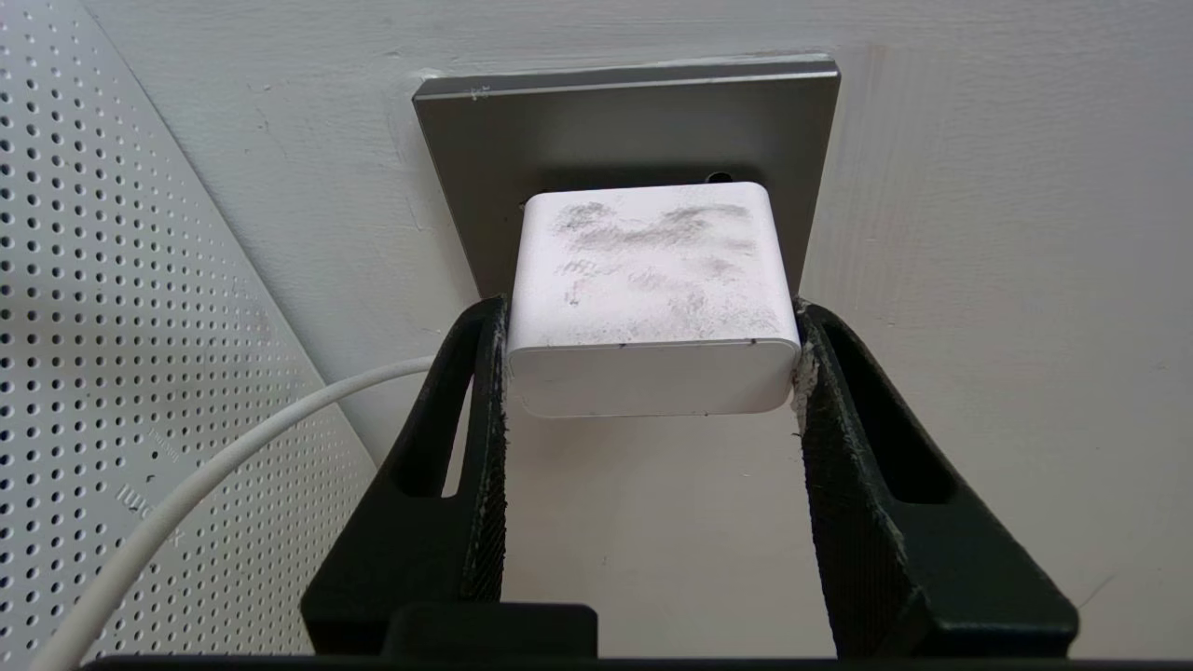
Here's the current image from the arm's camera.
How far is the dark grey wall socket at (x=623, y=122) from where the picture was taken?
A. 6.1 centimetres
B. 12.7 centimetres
B.
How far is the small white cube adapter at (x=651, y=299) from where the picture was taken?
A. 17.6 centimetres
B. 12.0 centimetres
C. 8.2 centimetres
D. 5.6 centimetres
B.
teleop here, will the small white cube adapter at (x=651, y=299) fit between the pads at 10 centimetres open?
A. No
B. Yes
B.
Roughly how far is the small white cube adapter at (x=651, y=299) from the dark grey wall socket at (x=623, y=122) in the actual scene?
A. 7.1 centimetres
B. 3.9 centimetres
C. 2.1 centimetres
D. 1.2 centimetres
B.
